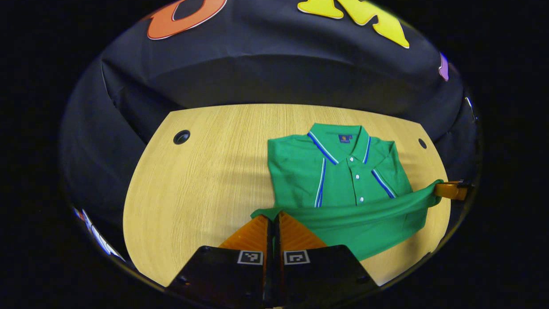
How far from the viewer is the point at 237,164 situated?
0.294 m

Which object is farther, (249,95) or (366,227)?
(249,95)

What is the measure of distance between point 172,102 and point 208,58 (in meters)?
0.223

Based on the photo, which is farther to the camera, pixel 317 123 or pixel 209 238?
pixel 317 123

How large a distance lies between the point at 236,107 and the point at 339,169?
0.358m

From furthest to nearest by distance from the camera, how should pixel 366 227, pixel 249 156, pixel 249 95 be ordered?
pixel 249 95
pixel 249 156
pixel 366 227

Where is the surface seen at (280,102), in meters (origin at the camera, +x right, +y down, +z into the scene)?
(0.016, -0.177, 0.401)

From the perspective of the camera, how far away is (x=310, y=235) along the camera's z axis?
0.092 m

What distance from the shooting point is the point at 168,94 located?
12.70 inches

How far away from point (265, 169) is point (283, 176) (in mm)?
41

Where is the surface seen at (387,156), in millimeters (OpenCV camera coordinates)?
(303, 4, 293)

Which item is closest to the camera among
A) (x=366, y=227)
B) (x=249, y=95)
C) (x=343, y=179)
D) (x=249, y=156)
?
(x=366, y=227)

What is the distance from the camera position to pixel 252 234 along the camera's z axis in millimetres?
94

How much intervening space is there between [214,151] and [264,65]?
26.8cm

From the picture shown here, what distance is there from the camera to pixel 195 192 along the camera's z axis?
250mm

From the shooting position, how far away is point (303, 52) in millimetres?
247

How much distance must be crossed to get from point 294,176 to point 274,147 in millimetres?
91

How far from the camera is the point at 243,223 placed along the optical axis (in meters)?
0.215

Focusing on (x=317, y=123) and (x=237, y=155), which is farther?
(x=317, y=123)

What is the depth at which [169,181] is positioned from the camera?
0.258 meters

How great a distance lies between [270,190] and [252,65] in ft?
1.085

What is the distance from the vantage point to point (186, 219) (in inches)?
8.29

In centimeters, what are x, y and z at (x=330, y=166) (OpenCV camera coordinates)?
(11.9, 2.9, 28.3)
